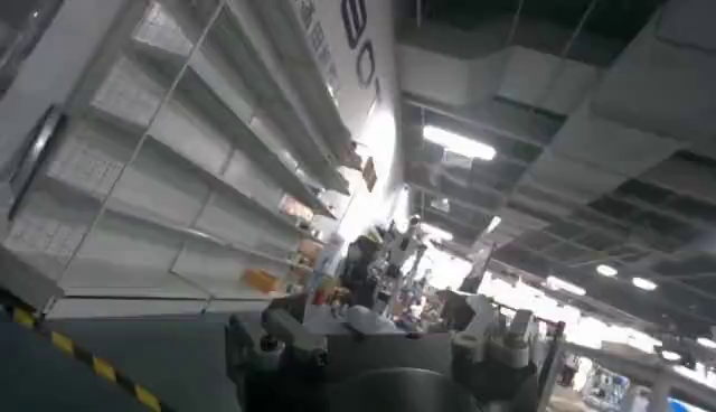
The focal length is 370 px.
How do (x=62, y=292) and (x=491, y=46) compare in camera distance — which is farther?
(x=491, y=46)

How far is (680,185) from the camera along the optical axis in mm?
4410

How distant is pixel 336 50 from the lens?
369.2cm

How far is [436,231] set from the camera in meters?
8.691

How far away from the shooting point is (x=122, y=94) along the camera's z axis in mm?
1613

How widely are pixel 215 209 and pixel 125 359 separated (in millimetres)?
1526

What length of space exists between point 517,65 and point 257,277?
154.46 inches

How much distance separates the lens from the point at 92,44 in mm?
1453

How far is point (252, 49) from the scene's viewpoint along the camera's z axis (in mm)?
1953

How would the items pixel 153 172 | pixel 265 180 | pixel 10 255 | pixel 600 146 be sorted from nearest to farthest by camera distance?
1. pixel 10 255
2. pixel 153 172
3. pixel 265 180
4. pixel 600 146

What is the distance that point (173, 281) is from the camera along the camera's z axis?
2.250 metres

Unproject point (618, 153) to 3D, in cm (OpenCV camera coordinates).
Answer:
(301.4, -69.9, 432.1)

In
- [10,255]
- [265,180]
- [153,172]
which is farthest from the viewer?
[265,180]

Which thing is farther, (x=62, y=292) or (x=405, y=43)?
(x=405, y=43)

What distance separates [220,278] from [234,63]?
170.2 centimetres

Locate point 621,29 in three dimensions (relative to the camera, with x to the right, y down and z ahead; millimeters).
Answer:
(2621, -1853, 3704)

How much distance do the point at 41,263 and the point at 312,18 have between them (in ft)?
8.611

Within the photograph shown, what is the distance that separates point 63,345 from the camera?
1165mm

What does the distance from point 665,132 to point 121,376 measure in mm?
4716

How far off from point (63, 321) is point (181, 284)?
92.4 centimetres

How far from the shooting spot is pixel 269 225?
3.570 meters

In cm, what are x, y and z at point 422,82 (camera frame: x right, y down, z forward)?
(92.0, -200.3, 566.1)
